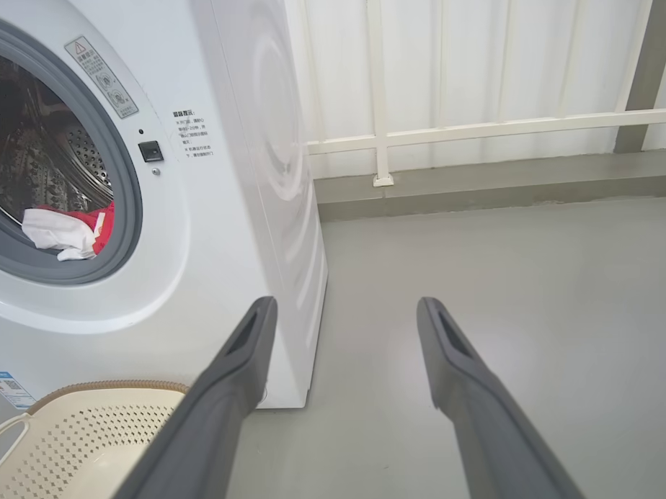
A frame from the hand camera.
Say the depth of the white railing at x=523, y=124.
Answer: I'd estimate 1193mm.
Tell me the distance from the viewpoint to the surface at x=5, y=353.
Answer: About 560mm from the camera.
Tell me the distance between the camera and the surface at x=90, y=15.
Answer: Roughly 316mm.
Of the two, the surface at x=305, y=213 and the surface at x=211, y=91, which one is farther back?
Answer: Probably the surface at x=305, y=213.
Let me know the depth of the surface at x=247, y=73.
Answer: The camera is 435mm from the surface at x=247, y=73.
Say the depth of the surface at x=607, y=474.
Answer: Its depth is about 439mm.
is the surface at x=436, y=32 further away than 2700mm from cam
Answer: no
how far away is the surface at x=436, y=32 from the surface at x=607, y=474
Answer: About 1208mm apart.
